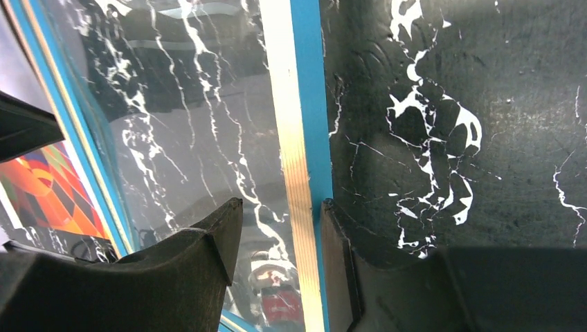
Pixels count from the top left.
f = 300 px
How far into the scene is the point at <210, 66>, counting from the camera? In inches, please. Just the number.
9.2

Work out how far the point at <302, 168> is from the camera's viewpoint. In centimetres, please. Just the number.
14.7

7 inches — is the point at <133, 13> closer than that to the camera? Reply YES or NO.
NO

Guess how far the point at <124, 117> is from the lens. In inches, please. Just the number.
12.0

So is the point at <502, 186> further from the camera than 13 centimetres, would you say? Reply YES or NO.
YES

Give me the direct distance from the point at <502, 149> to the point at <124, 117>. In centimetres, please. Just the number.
32.4

